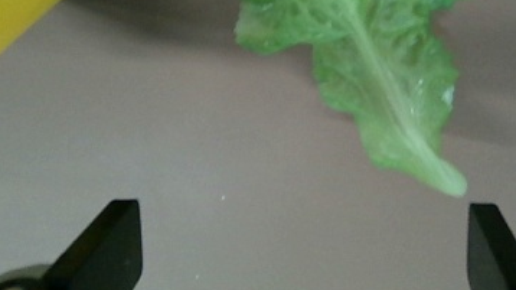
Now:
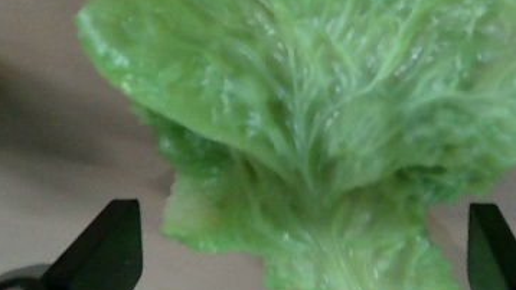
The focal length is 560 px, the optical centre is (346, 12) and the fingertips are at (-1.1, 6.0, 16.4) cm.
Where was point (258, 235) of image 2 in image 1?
[308, 32]
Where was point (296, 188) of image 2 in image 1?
out of view
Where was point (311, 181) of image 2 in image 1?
out of view
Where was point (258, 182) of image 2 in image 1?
out of view
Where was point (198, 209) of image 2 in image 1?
[260, 27]
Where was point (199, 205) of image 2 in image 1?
[261, 24]
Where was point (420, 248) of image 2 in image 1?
[427, 42]
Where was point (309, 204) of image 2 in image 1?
out of view
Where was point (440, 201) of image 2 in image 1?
[440, 6]
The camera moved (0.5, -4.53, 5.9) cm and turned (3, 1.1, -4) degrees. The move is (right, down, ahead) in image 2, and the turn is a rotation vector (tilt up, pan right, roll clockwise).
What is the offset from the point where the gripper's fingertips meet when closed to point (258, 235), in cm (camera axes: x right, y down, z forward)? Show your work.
In image 1: (308, 32)
Lens distortion: small
Corrected for the turn = (308, 32) rotated by (-3, -1.1, 4) degrees = (295, 58)
Disparity in y = 58 − 235 = -177 px
Pixels from centre = 58 − 12 = 46 px
Depth = (focal length × move down − pixels from centre × move ahead) ÷ disparity = (560 × (-4.53) − 46 × 5.9) ÷ (-177) = (-2536.8 − 271.4) ÷ (-177) = -2808.2 ÷ (-177) = 15.9 cm
Right of the camera = (x − centre x) × depth ÷ focal length = (258 − 346) × 15.9 ÷ 560 = -2.5 cm
Down from the camera = (y − centre y) × depth ÷ focal length = (235 − 12) × 15.9 ÷ 560 = 6.3 cm
From the fingertips = (right, down, depth) − fingertips = (-2.5, 6.3, 15.9) − (-1.1, 6.0, 16.4) = (-1.4, 0.3, -0.5) cm
Between the fingers? yes
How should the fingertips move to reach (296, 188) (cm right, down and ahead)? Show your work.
In image 1: out of view, so can't triangulate
Estimated depth ≈ 14.4 cm
Right of the camera = (x − centre x) × depth ÷ focal length = (296 − 346) × 14.4 ÷ 560 = -1.3 cm
Down from the camera = (y − centre y) × depth ÷ focal length = (188 − 12) × 14.4 ÷ 560 = 4.5 cm
From the fingertips = (right, down, depth) − fingertips = (-1.3, 4.5, 14.4) − (-1.1, 6.0, 16.4) = (-0.2, -1.5, -2.0) cm
Between the fingers? maybe
